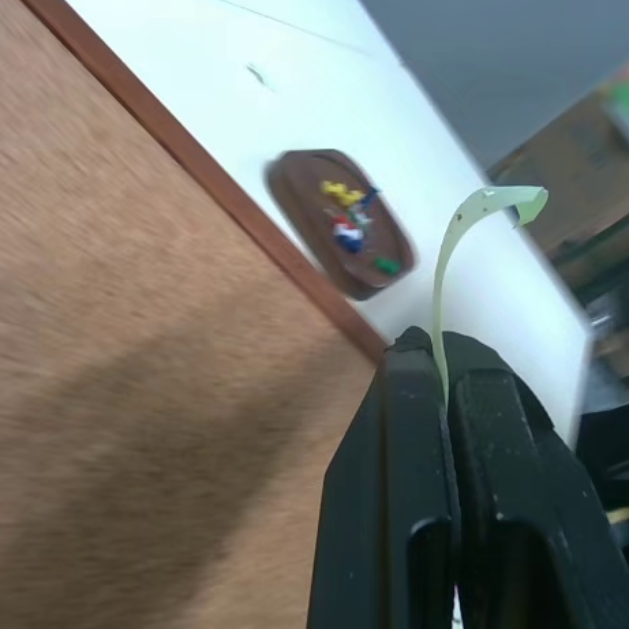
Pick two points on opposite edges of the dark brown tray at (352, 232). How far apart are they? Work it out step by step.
Physical span ~ 9.0 cm
Opposite edges: (296, 151), (389, 284)
Apparent span = sqrt((389 - 296)**2 + (284 - 151)**2) = 162 px
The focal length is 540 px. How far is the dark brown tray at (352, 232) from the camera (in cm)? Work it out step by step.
Distance = focal length * physical span / apparent span = 540 * 9.0 / 162 = 30.0 cm
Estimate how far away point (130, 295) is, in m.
0.159
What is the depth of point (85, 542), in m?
0.116
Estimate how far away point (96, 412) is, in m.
0.132
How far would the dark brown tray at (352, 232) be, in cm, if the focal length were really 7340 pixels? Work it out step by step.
Distance = focal length * physical span / apparent span = 7340 * 9.0 / 162 = 407.8 cm
